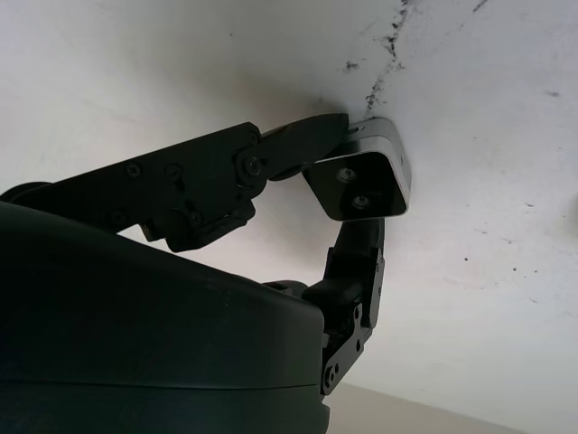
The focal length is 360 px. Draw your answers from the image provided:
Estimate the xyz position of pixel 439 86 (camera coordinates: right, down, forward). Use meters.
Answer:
(0.057, -0.052, 0.140)

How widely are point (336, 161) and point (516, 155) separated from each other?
8.2 centimetres

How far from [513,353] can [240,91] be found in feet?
1.133

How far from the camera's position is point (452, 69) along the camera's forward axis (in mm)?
133

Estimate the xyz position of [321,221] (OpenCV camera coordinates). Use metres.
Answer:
(0.017, 0.003, 0.239)

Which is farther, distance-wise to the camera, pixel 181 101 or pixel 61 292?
pixel 181 101

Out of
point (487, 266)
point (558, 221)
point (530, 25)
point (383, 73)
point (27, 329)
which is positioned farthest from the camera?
point (487, 266)

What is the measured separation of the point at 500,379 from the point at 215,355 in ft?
1.481

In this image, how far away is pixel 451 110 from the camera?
147 millimetres

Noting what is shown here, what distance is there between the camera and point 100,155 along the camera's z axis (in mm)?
240

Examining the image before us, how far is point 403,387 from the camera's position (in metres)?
0.545

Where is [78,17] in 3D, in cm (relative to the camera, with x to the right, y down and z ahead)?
(-9.8, -9.0, 15.8)

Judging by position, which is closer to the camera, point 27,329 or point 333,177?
point 27,329

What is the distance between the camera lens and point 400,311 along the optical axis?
32.3 centimetres

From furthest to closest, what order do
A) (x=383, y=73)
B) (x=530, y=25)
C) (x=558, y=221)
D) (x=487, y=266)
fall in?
(x=487, y=266) > (x=558, y=221) > (x=383, y=73) > (x=530, y=25)

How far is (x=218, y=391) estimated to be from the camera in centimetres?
6.6

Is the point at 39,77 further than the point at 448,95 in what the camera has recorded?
Yes

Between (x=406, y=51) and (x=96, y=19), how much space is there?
0.135 m

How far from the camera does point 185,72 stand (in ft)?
0.546

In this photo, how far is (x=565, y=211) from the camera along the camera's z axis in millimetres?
174

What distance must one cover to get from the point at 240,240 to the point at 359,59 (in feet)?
0.603

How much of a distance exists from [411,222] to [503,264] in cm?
6.8

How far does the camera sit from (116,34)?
15.9cm
